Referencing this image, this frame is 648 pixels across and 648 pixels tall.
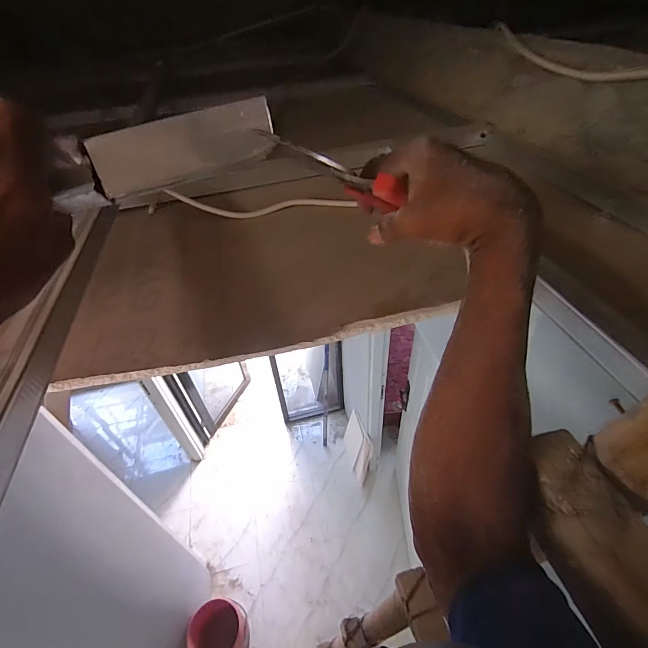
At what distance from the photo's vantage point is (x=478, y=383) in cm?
22.7

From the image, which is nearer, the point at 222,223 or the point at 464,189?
the point at 464,189

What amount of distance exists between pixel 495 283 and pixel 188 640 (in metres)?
2.836

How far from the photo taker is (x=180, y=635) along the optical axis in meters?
2.076

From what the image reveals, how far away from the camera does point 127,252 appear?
0.510 metres

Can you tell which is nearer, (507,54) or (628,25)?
(507,54)

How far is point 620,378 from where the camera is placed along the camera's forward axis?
285 mm

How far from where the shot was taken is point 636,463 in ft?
0.751

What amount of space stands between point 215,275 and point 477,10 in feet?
5.150

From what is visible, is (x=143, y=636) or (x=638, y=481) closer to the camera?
(x=638, y=481)

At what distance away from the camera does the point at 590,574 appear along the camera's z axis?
21.9 cm

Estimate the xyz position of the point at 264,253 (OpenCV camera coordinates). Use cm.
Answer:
(-8.9, -10.6, 53.1)

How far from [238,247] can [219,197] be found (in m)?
0.128

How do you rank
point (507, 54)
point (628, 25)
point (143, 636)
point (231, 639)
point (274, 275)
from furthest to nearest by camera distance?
point (231, 639), point (143, 636), point (628, 25), point (507, 54), point (274, 275)

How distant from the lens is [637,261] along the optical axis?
42.7 cm

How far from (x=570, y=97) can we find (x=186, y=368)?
0.661 meters

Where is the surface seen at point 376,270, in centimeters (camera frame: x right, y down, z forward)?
(7.0, -7.1, 47.8)

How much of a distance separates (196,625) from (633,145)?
2.879 meters

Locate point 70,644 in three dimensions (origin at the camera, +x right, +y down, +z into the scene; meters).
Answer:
(-1.163, 1.470, 1.632)

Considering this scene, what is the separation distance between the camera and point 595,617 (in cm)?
22.1

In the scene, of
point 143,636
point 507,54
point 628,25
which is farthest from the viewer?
point 143,636

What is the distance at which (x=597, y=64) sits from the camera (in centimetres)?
50.2

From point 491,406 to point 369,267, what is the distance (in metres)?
0.294
